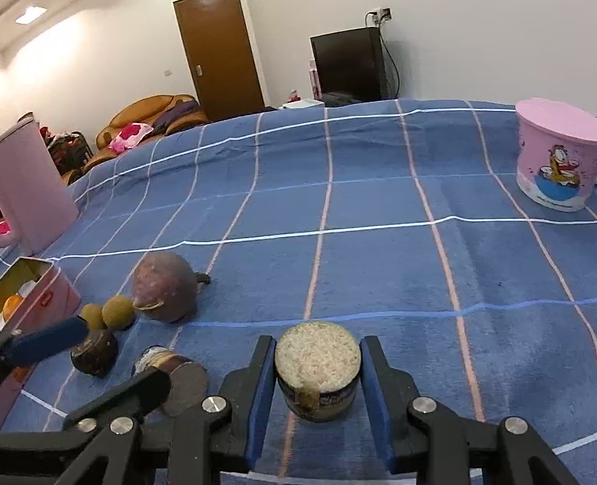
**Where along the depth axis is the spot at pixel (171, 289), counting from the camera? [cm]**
About 18.6 centimeters

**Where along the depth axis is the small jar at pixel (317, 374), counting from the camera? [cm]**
About 10.3 centimeters

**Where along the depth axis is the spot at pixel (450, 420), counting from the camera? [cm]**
About 6.2 centimeters

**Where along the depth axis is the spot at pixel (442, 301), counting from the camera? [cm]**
About 16.7 centimeters

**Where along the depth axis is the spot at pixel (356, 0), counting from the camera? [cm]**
About 142.0 centimeters

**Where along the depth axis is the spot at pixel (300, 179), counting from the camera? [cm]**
About 34.1 centimeters

